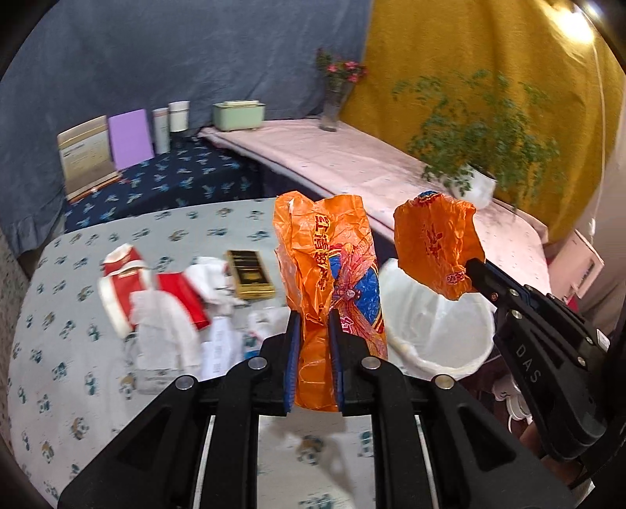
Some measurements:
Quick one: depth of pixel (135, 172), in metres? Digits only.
0.63

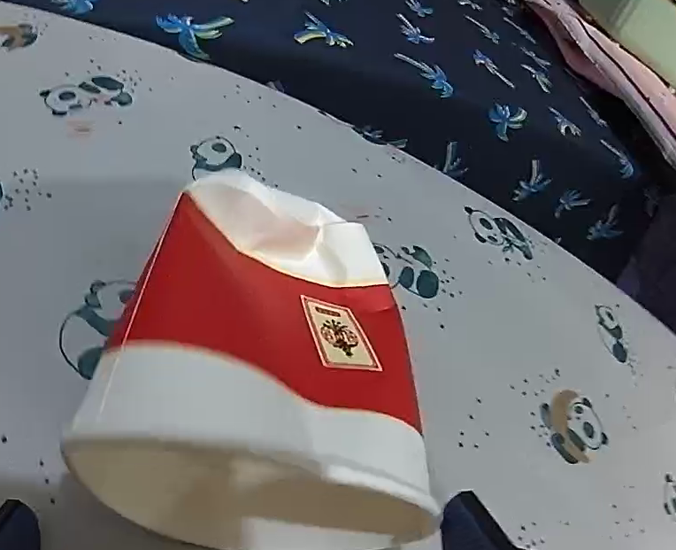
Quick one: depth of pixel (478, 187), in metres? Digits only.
0.49

